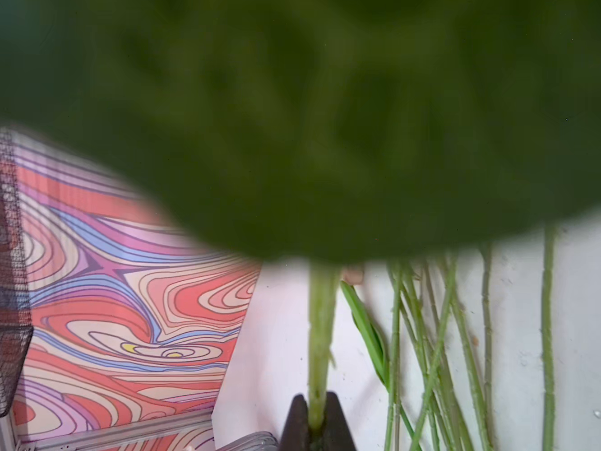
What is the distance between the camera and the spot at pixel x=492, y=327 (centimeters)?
Approx. 22.1cm.
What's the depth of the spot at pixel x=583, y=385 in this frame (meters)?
Approx. 0.172m.
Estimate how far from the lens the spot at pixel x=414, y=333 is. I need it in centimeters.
Approx. 28.3cm.
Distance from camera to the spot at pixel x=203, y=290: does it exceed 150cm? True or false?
False.
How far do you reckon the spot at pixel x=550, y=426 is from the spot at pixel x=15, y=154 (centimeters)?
Approx. 64.5cm.
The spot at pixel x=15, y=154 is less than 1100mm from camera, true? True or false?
True.
